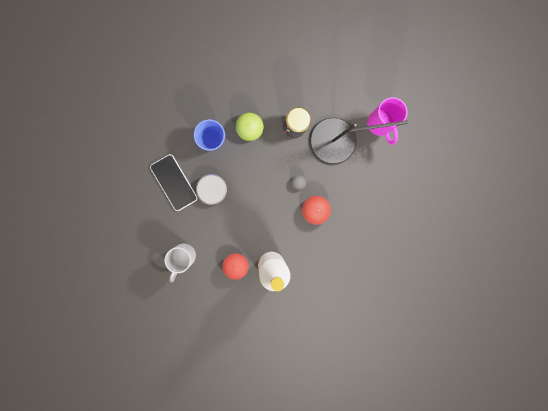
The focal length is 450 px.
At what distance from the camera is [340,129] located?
1297 millimetres

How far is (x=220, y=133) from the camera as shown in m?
1.279

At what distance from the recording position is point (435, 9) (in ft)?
4.331

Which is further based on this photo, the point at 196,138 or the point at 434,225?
the point at 434,225

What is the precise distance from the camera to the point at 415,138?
132.2 cm

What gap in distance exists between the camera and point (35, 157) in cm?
126.9

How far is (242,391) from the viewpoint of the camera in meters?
1.306

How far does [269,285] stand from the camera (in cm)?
108.2

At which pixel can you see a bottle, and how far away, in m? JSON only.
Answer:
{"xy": [273, 272], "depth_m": 1.072}

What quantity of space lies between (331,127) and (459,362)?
0.783 meters

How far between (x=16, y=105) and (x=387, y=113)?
1024 millimetres

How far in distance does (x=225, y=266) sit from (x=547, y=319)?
0.967 m

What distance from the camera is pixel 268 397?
4.299ft

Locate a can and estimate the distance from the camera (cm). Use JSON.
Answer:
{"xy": [296, 122], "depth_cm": 118.2}

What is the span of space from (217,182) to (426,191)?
23.82 inches

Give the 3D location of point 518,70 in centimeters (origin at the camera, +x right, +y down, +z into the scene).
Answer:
(71.7, -39.7, 133.5)

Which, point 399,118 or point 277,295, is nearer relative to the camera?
point 399,118

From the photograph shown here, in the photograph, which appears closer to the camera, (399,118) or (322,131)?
(399,118)

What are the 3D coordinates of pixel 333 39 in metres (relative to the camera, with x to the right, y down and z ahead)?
(0.172, -0.477, 1.306)

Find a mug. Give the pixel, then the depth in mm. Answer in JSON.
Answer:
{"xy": [388, 114], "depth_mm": 1226}
